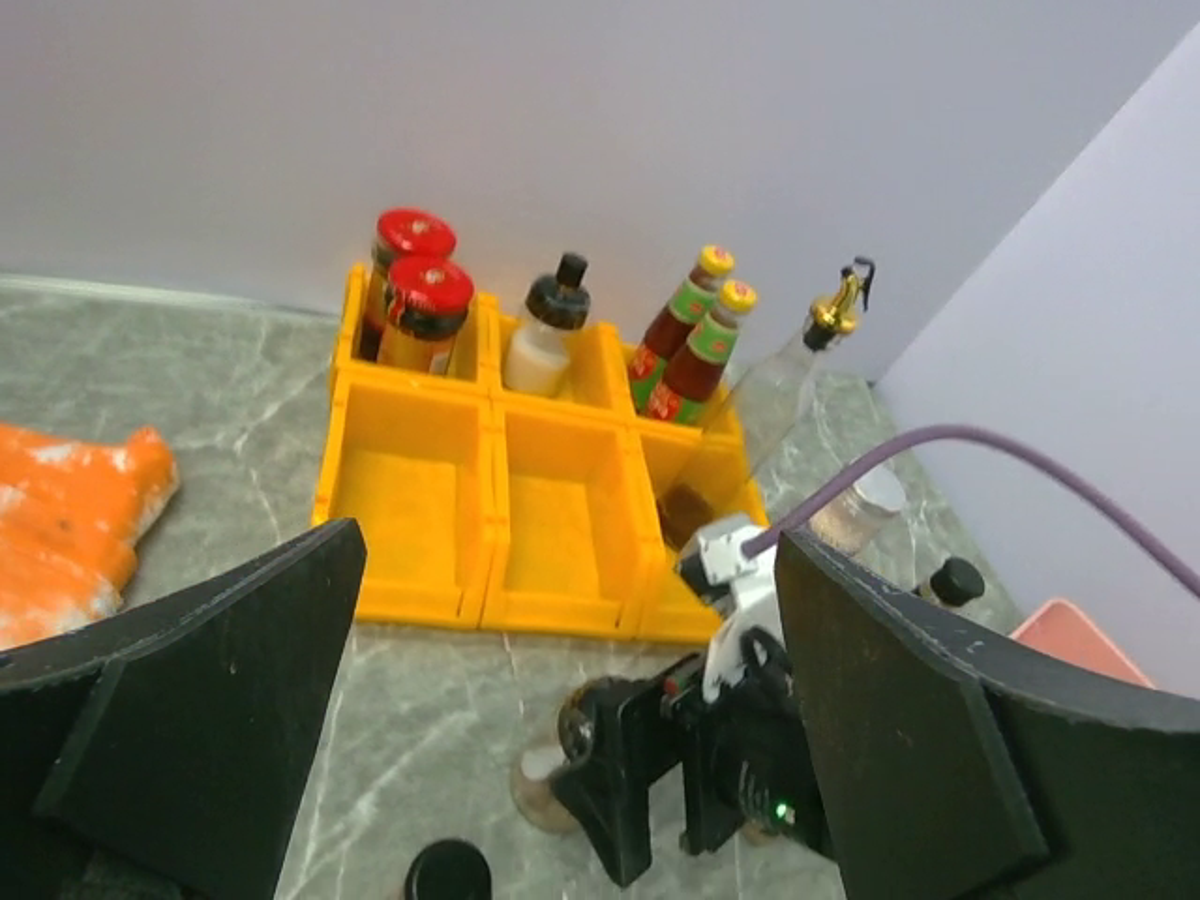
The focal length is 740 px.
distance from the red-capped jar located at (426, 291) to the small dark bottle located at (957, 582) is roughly 50.6 cm
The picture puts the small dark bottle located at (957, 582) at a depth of 63.2 cm.
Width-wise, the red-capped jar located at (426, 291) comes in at 5.8 cm.
